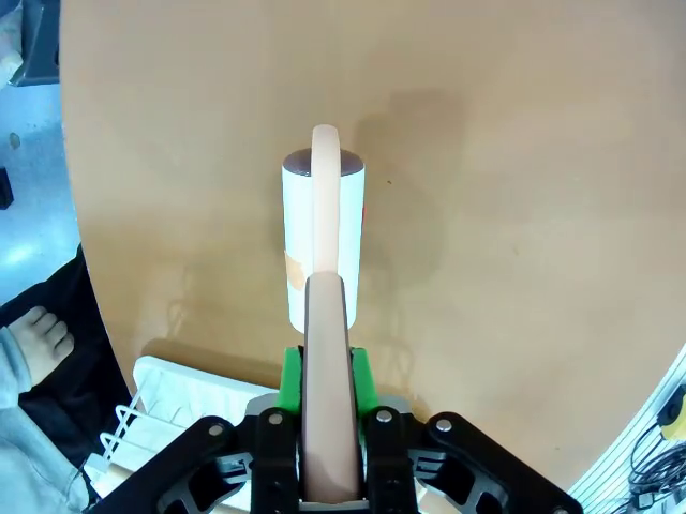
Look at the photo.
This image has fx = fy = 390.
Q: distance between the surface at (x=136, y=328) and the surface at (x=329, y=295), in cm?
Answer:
About 31.9 cm, straight-line.
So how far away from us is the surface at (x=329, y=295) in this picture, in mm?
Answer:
Depth: 144 mm.
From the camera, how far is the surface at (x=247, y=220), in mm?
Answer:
284 mm or so.
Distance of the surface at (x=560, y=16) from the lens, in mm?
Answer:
Roughly 177 mm from the viewpoint.
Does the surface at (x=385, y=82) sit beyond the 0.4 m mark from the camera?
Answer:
no
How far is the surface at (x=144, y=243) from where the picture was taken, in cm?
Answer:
31.1 cm or so.
